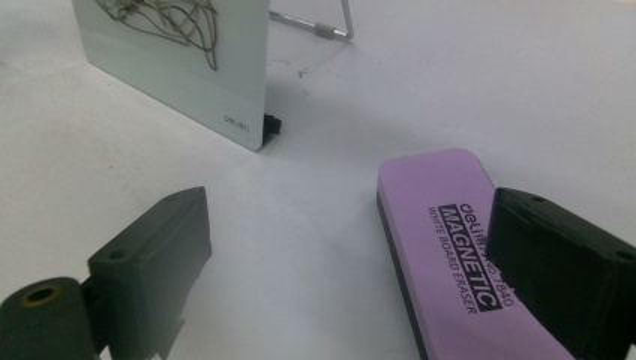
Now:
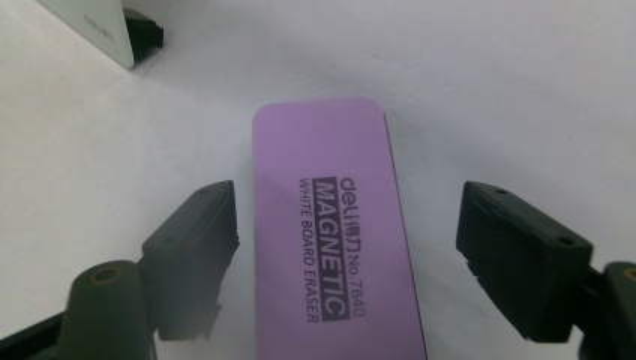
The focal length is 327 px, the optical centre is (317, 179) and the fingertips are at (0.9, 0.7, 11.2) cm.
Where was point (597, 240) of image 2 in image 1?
out of view
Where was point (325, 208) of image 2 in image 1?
[454, 226]
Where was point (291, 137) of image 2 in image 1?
[413, 179]
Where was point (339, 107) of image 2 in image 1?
[442, 156]
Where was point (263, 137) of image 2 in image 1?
[391, 181]
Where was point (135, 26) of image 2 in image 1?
[265, 118]
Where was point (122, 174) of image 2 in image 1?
[263, 228]
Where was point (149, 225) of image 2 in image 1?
[292, 266]
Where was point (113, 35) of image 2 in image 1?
[249, 126]
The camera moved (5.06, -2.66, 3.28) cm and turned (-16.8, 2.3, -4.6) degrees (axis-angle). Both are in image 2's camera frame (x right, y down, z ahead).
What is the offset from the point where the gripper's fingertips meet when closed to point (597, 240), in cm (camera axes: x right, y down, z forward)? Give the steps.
Match in image 1: out of view, so can't triangulate
Depth ≈ 13.4 cm
Right of the camera = (x - centre x) * depth / focal length = (597 - 317) * 13.4 / 327 = 11.5 cm
Down from the camera = (y - centre y) * depth / focal length = (240 - 179) * 13.4 / 327 = 2.5 cm
From the fingertips = (right, down, depth) - fingertips = (11.5, 2.5, 13.4) - (0.9, 0.7, 11.2) = (10.6, 1.8, 2.2) cm
Would the fingertips close on that exact spot? no
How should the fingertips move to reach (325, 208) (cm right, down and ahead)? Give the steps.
Match in image 1: (454, 226)
Lens distortion: small
Corrected for the turn = (454, 226) rotated by (16.8, -2.3, 4.6) degrees = (438, 140)
Shift in x = 438 - 325 = 113 px
Pixels from centre = 438 - 317 = 121 px
Depth = (focal length * move right - pixels from centre * move ahead) / shift = (327 * 5.06 - 121 * 3.28) / 113 = (1654.62 - 396.88) / 113 = 1257.74 / 113 = 11.1 cm
Right of the camera = (x - centre x) * depth / focal length = (325 - 317) * 11.1 / 327 = 0.3 cm
Down from the camera = (y - centre y) * depth / focal length = (208 - 179) * 11.1 / 327 = 1.0 cm
From the fingertips = (right, down, depth) - fingertips = (0.3, 1.0, 11.1) - (0.9, 0.7, 11.2) = (-0.6, 0.3, -0.1) cm
Would the fingertips close on that exact spot? yes
